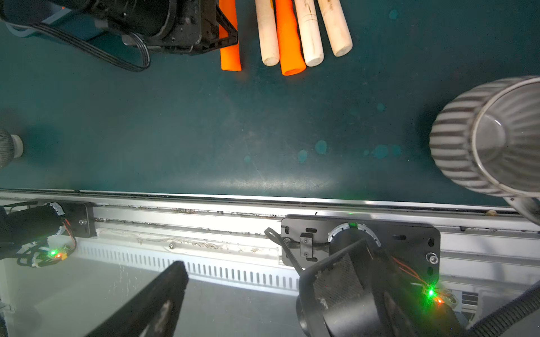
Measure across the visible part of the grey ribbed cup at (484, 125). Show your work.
True size ~ 9.3 cm
Endpoints: (484, 83), (484, 193)
Apparent size = 193 - 83 = 110 px
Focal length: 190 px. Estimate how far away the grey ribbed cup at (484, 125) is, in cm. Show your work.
Distance from the camera = focal length * true size / apparent size = 190 * 9.3 / 110 = 16.1 cm
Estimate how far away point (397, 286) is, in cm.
7.7
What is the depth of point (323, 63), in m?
0.249
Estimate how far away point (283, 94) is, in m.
0.266
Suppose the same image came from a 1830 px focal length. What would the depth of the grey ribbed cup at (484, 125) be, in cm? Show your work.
Distance from the camera = focal length * true size / apparent size = 1830 * 9.3 / 110 = 154.7 cm
